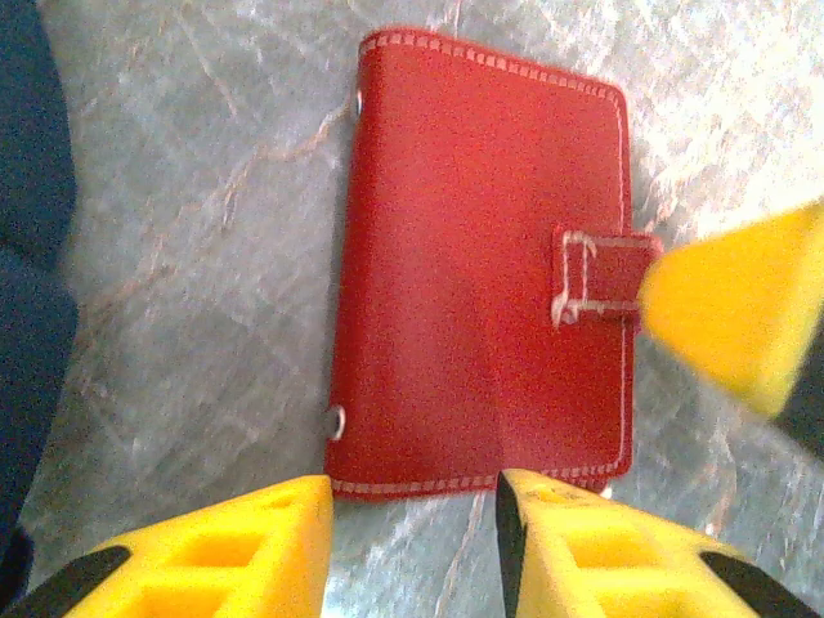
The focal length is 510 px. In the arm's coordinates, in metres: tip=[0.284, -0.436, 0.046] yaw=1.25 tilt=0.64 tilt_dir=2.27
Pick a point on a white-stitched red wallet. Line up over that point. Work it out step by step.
White-stitched red wallet: at (477, 271)
Where the gripper would land: (387, 479)
Gap right in the image ≈ 0.021 m
Gap up in the image ≈ 0.045 m
Image right, in the arm's axes = (cos(yaw), sin(yaw)) = (cos(1.25), sin(1.25)) = (0.315, 0.949)
Image up, in the arm's axes = (-sin(yaw), cos(yaw)) = (-0.949, 0.315)
Move = gap right · image right + gap up · image up = 0.021 · (0.315, 0.949) + 0.045 · (-0.949, 0.315) = (-0.036, 0.034) m
Goal = tip + move = (0.284, -0.436) + (-0.036, 0.034) = (0.248, -0.402) m
Length of the move = √((-0.036)² + 0.034²) = 0.050 m
Lined up to begin with (within 0.02 m)? 0.050 ≥ 0.02, so no
